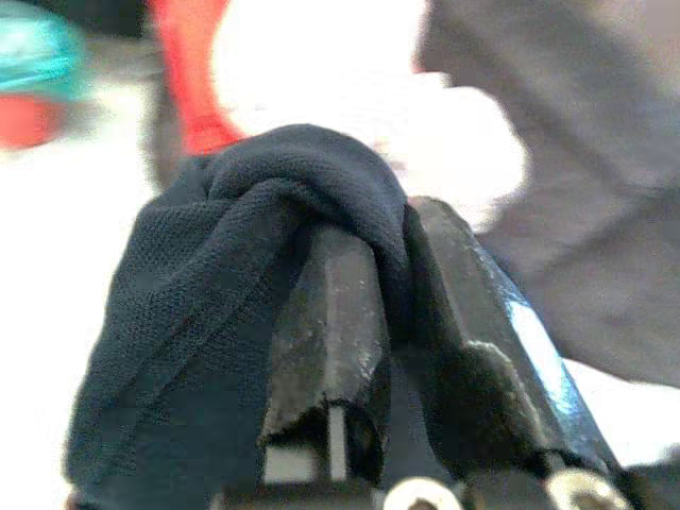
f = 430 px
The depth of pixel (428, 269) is 7 centimeters.
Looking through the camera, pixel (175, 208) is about 10 centimeters away.
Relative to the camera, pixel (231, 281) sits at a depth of 9 centimeters.
